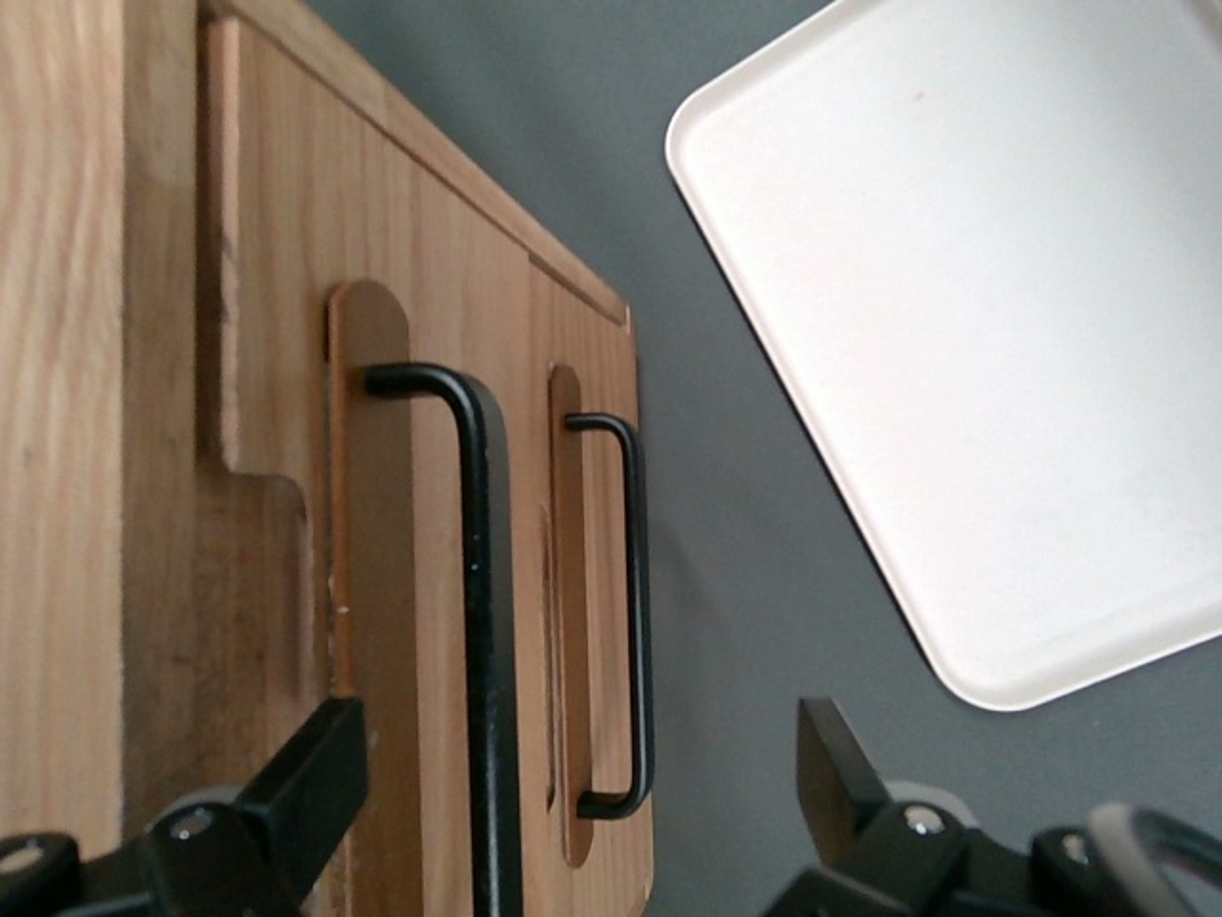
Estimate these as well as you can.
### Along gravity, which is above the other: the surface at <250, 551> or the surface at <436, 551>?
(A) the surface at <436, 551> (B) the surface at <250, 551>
B

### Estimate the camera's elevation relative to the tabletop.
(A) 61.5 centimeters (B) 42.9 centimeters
B

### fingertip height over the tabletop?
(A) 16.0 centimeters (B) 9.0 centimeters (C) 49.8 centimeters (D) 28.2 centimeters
D

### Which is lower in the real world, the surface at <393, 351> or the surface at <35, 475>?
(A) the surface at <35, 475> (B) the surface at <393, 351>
B

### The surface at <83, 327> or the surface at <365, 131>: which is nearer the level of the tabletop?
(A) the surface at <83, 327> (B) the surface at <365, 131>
B

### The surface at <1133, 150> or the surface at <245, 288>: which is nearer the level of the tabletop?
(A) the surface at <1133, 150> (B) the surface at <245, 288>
A

